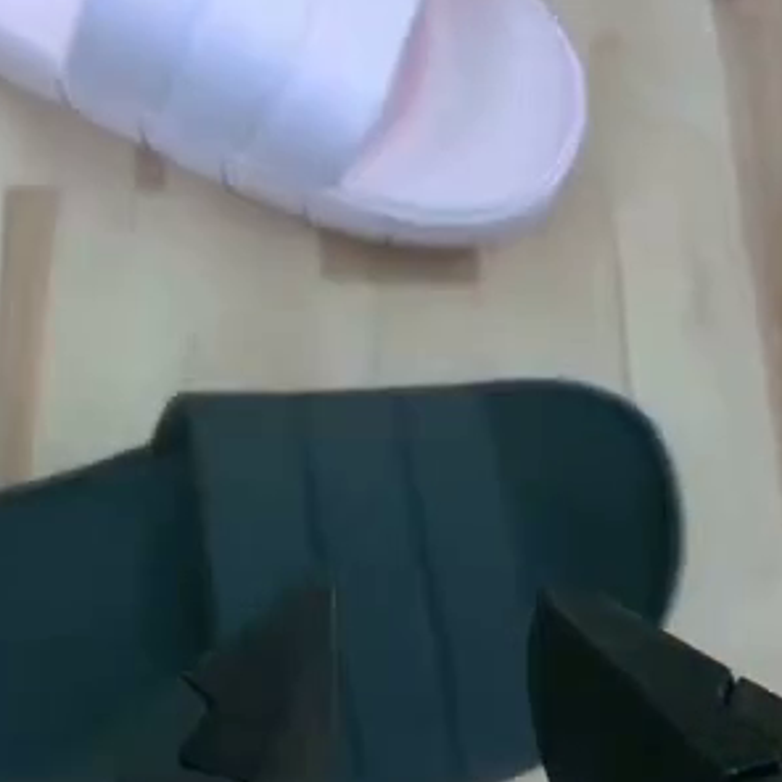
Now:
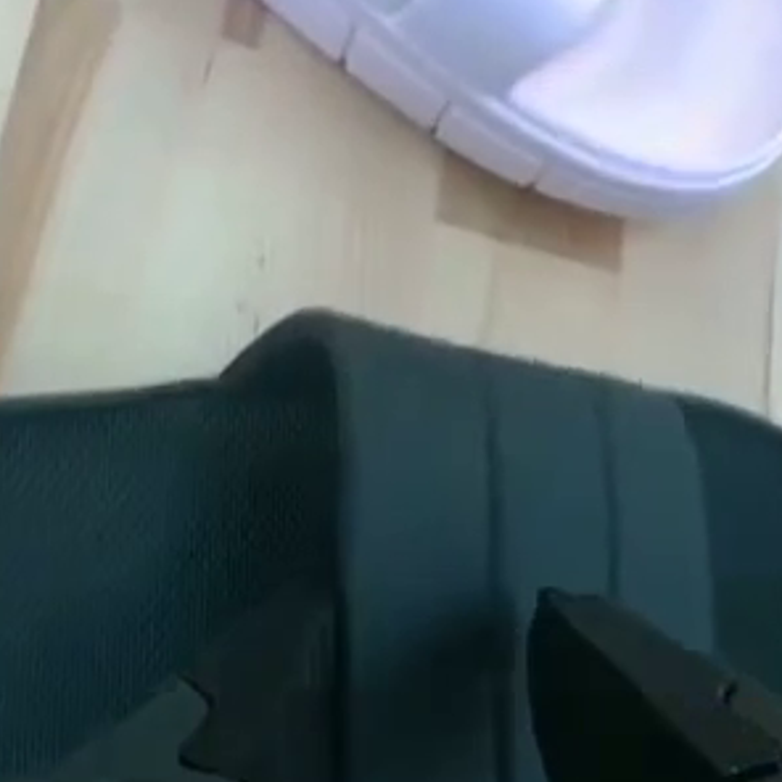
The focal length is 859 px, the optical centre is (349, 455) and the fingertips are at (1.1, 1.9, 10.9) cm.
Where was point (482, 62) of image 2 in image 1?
[314, 167]
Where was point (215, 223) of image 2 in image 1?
[157, 324]
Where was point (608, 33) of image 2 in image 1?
[417, 105]
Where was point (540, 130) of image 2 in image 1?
[376, 205]
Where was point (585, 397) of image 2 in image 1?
[385, 409]
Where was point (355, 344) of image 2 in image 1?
[203, 415]
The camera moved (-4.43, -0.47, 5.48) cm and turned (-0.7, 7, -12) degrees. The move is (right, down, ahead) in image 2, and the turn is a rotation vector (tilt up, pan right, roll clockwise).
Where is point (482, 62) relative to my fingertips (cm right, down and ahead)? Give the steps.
Match in image 1: (314, 167)
Lens distortion: small
Corrected for the turn = (314, 167) rotated by (0.7, -7, 12) degrees = (271, 141)
Disparity in x = 271 - 482 = -211 px
Pixels from centre = 271 - 349 = -78 px
Depth = (focal length * move right - pixels from centre * move ahead) / disparity = (859 * (-4.43) - (-78) * 5.48) / (-211) = (-3805.37 - (-427.44)) / (-211) = -3377.93 / (-211) = 16.0 cm
Right of the camera = (x - centre x) * depth / focal length = (482 - 349) * 16.0 / 859 = 2.5 cm
Down from the camera = (y - centre y) * depth / focal length = (62 - 455) * 16.0 / 859 = -7.3 cm
Offset = (right, down, depth) - fingertips = (2.5, -7.3, 16.0) - (1.1, 1.9, 10.9) = (1.4, -9.2, 5.1) cm
Would closing now pinch that exact spot? no
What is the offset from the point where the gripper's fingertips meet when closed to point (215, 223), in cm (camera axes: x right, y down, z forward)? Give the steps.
Match in image 1: (157, 324)
Lens distortion: small
Corrected for the turn = (157, 324) rotated by (0.7, -7, 12) degrees = (78, 259)
Disparity in x = 78 - 215 = -137 px
Pixels from centre = 78 - 349 = -271 px
Depth = (focal length * move right - pixels from centre * move ahead) / disparity = (859 * (-4.43) - (-271) * 5.48) / (-137) = (-3805.37 - (-1485.08)) / (-137) = -2320.29 / (-137) = 16.9 cm
Right of the camera = (x - centre x) * depth / focal length = (215 - 349) * 16.9 / 859 = -2.6 cm
Down from the camera = (y - centre y) * depth / focal length = (223 - 455) * 16.9 / 859 = -4.6 cm
Offset = (right, down, depth) - fingertips = (-2.6, -4.6, 16.9) - (1.1, 1.9, 10.9) = (-3.7, -6.5, 6.0) cm
Would closing now pinch that exact spot? no
